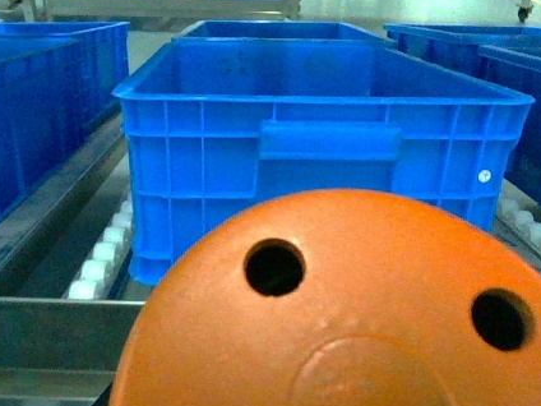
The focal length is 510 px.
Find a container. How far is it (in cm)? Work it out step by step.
Position in the image: (239, 123)
Endpoints: (130, 164), (521, 128)
Apparent size = sqrt((521 - 130)^2 + (164 - 128)^2) = 393 px
Actual size: about 29.7 cm
Distance = focal length * actual size / apparent size = 510 * 29.7 / 393 = 38.5 cm
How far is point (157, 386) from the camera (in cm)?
7.1
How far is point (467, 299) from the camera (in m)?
0.07
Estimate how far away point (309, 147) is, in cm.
37.1
